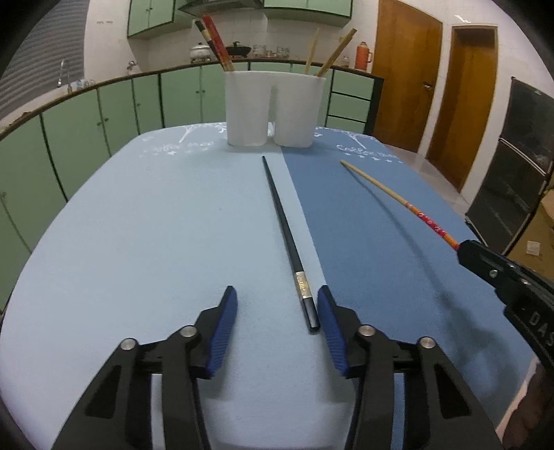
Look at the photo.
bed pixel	Not in this picture.
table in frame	Yes.
